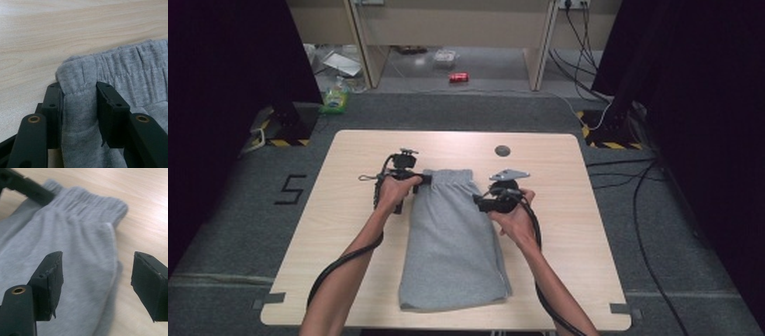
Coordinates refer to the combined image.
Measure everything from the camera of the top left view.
nearest pick (the spot at column 135, row 8, the spot at column 58, row 89): spot at column 58, row 89
nearest pick (the spot at column 76, row 74, the grey shorts at column 142, row 73): spot at column 76, row 74
nearest pick (the spot at column 24, row 128, the spot at column 137, row 35): spot at column 24, row 128
nearest pick (the spot at column 136, row 54, the spot at column 166, row 145): spot at column 166, row 145
the spot at column 24, row 128 distance from the grey shorts at column 142, row 73 (cm): 12
